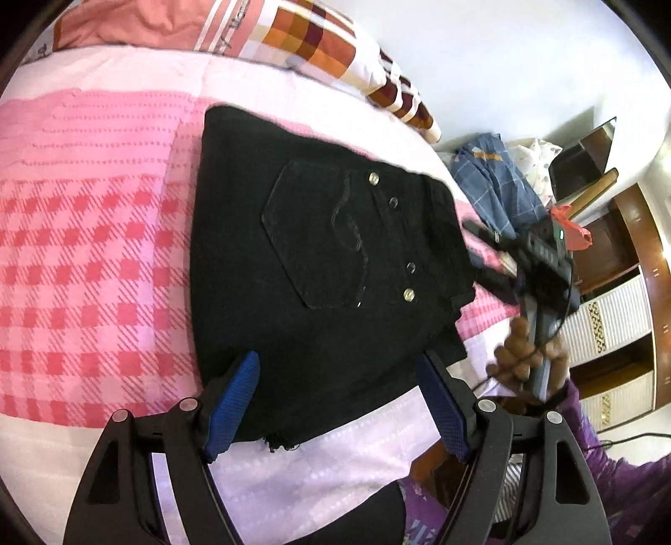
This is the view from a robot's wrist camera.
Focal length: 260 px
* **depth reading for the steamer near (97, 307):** not in view
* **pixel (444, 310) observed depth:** 23.4 centimeters
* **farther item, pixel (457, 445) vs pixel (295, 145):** pixel (295, 145)
